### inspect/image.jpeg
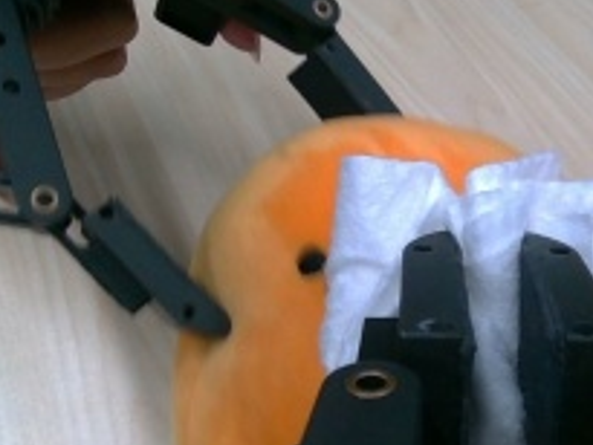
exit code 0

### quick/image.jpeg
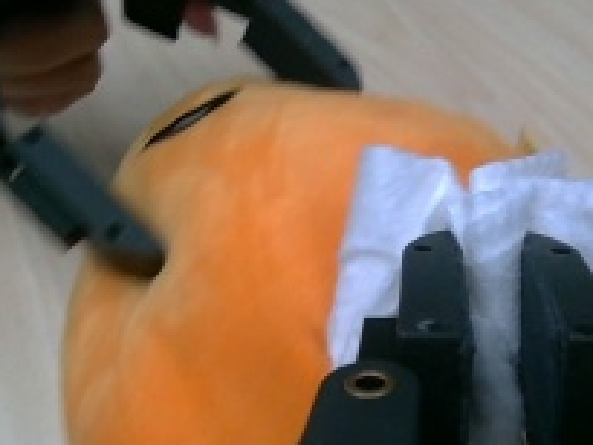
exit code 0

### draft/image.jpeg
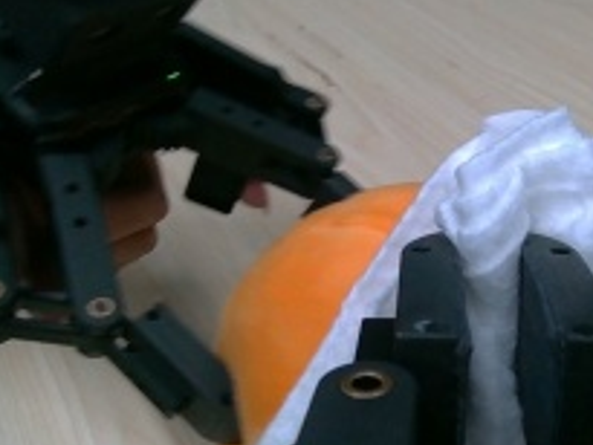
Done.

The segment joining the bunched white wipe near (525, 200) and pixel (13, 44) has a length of 140 mm.
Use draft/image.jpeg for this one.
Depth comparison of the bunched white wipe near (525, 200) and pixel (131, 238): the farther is pixel (131, 238).
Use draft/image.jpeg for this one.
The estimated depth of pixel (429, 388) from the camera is 72 mm.
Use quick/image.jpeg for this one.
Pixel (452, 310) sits 75 mm from the camera.
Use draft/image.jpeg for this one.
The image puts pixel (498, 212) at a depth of 99 mm.
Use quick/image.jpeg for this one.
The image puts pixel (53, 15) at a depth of 205 mm.
